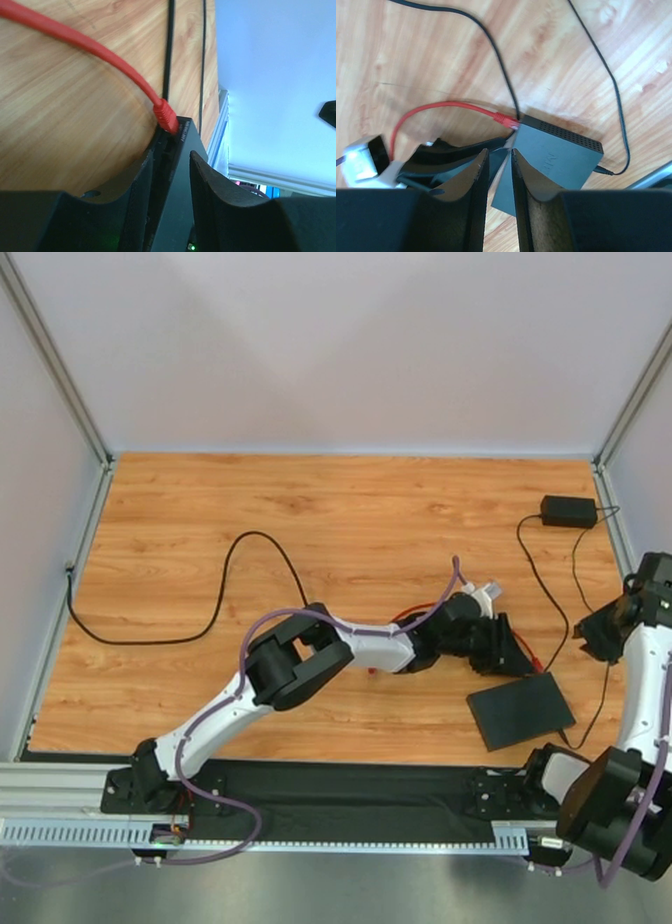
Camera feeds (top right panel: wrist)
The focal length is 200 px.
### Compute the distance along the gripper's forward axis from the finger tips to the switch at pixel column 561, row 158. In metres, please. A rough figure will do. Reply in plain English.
Around 0.05 m to go.

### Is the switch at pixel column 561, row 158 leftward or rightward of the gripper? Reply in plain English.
The switch at pixel column 561, row 158? right.

